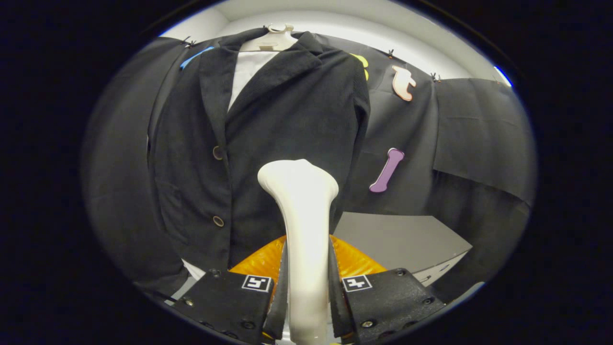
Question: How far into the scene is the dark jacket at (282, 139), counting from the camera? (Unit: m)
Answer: 0.214 meters

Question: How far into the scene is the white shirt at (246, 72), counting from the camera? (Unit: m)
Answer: 0.190 meters

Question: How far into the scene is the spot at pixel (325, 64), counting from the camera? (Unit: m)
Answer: 0.206 meters

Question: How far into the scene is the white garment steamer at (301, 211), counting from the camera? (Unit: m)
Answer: 0.125 meters

